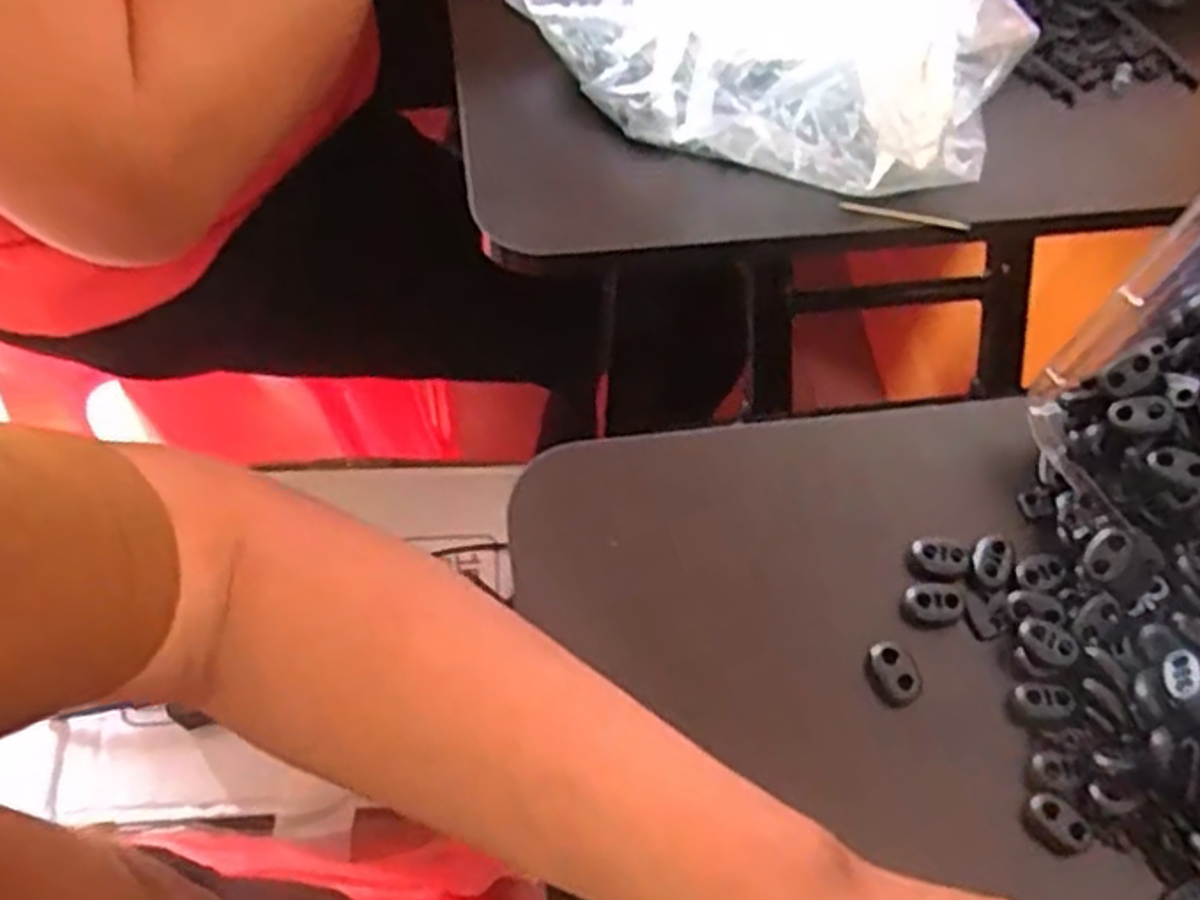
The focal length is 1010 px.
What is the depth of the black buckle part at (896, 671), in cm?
35.7
